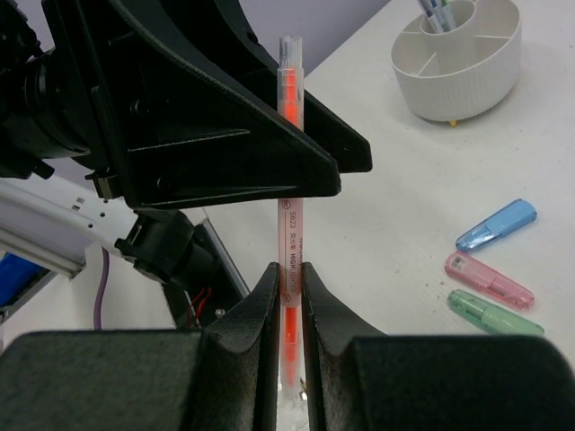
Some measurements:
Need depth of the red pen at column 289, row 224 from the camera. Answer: 13.3 cm.
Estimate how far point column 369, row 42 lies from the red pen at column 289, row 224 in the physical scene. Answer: 64.5 cm.
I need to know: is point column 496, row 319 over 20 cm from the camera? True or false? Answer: True.
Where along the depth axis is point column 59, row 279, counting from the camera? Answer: 74.3 cm.
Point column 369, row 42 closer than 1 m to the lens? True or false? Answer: True.
